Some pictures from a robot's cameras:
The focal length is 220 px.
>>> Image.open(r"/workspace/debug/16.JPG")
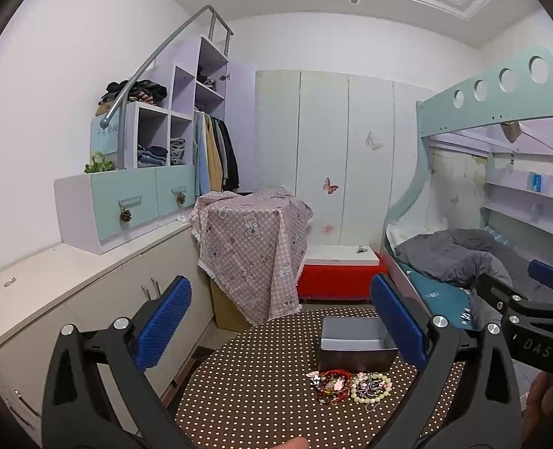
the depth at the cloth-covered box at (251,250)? Roughly 44.3 inches.
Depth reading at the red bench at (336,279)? Roughly 59.6 inches.
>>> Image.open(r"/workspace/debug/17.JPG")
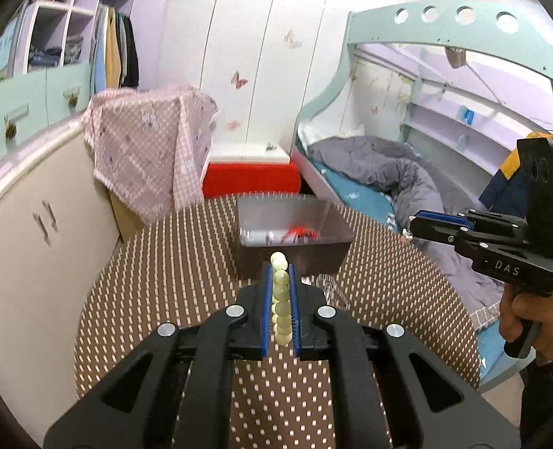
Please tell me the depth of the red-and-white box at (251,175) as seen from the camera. Roughly 56.8 inches.
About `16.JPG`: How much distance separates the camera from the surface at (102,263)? Roughly 22.0 inches.
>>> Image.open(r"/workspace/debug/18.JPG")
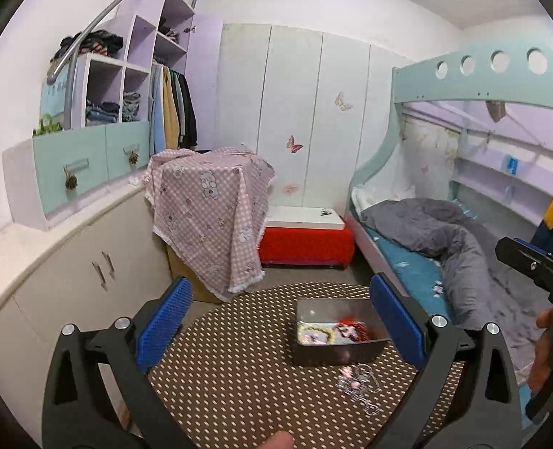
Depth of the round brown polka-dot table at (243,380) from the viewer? Roughly 10.3 inches.
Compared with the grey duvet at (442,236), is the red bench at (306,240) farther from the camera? Yes.
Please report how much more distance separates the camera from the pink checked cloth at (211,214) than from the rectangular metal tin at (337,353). Roughly 28.7 inches.
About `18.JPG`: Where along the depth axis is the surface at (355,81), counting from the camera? Roughly 53.2 inches.
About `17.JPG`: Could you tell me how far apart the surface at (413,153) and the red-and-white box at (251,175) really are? Roughly 49.8 inches.
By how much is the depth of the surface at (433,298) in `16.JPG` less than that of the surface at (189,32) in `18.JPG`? 6.2 inches.
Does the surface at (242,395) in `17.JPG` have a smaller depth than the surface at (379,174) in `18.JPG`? Yes.
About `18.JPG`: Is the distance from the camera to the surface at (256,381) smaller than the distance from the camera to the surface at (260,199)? Yes.
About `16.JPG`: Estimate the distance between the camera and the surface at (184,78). Roughly 41.6 inches.
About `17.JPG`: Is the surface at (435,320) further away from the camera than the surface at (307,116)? No.
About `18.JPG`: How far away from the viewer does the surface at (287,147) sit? Roughly 62.4 inches.
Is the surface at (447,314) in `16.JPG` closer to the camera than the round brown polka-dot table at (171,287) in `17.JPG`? No.
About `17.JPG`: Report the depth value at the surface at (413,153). Roughly 57.0 inches.
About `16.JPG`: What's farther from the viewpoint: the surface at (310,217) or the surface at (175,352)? The surface at (310,217).
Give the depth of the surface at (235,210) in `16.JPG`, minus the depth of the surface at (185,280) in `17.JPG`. 33.4 inches.
